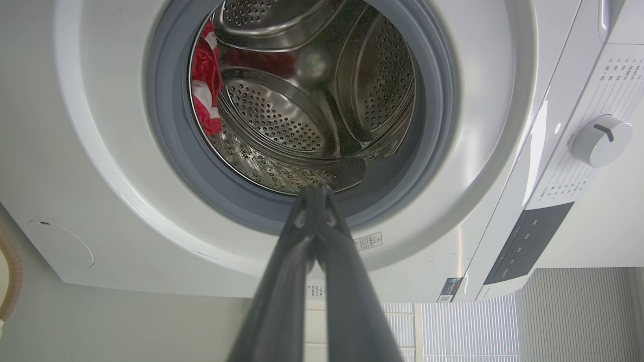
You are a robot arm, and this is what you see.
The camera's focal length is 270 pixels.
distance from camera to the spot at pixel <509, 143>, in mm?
Depth: 291 millimeters.

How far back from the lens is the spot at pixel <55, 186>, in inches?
It's about 13.5 inches away.

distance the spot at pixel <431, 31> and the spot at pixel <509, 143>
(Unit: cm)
Estimated: 15.0 centimeters.

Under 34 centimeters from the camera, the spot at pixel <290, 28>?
no

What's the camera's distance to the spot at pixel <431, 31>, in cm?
Close to 24.8 centimeters.

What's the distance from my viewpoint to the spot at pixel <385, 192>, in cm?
The depth is 36.0 centimeters.

